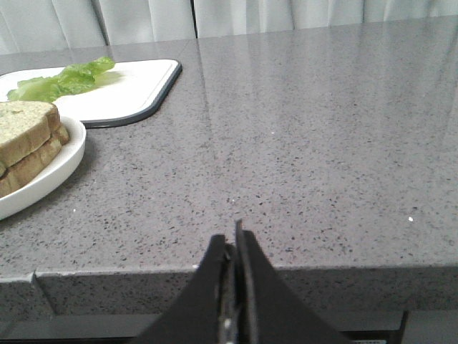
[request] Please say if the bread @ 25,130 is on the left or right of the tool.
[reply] Left
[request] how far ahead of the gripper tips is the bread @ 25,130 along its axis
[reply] 0.179 m
